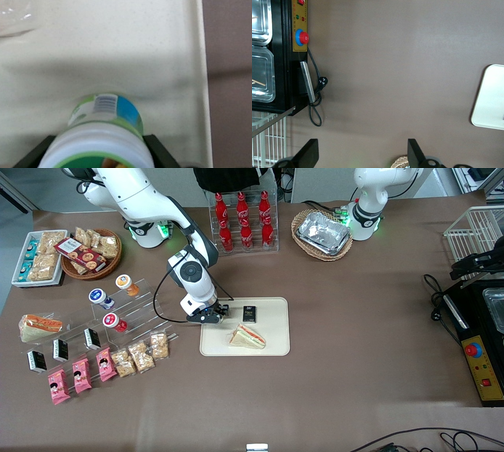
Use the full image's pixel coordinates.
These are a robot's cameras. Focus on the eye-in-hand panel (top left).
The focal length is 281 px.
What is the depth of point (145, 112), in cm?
19.2
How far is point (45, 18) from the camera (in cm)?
18.9
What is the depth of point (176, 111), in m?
0.191
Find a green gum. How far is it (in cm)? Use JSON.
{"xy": [98, 161], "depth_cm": 11.1}
